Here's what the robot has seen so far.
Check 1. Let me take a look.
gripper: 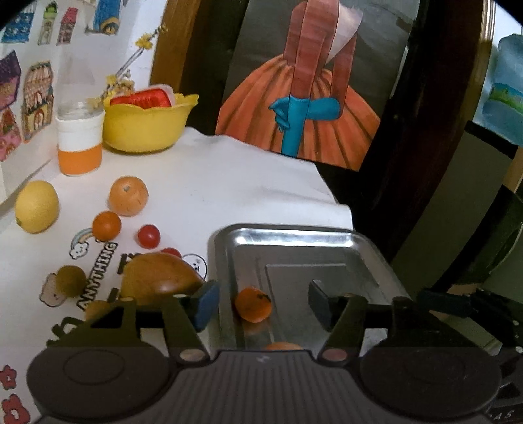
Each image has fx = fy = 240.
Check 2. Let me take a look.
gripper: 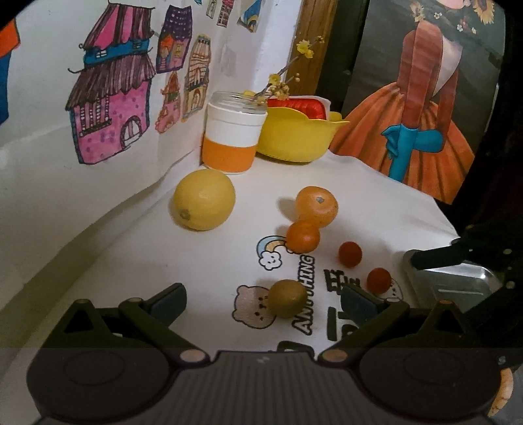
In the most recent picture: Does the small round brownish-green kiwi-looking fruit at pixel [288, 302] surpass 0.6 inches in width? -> yep
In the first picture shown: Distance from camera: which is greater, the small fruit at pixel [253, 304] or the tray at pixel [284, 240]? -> the tray
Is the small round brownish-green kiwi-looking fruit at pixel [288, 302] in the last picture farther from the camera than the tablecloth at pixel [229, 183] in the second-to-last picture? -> nope
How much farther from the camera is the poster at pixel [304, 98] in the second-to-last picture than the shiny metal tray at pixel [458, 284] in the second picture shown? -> 19.7 inches
